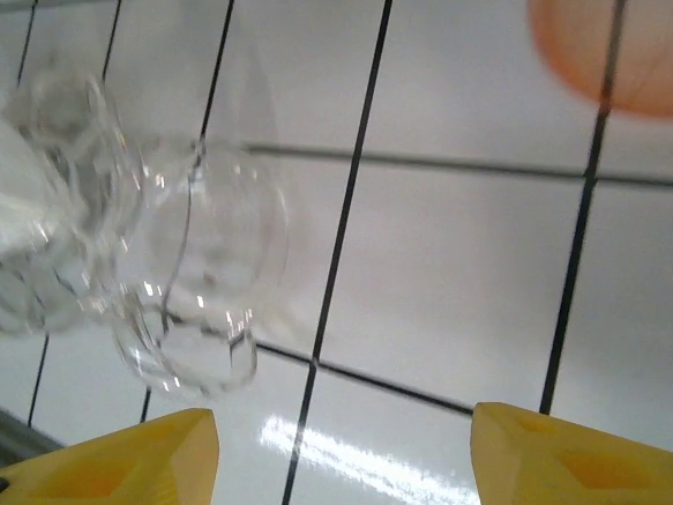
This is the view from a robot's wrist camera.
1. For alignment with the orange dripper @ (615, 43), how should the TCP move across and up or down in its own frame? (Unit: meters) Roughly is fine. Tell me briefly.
It's 0.11 m right and 0.07 m up.
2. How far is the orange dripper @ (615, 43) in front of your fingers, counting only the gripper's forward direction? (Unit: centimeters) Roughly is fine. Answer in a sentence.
The along-axis distance from the fingertips to the orange dripper @ (615, 43) works out to 12 cm.
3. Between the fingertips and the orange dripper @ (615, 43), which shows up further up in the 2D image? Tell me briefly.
In the 2D image, the orange dripper @ (615, 43) appears further up.
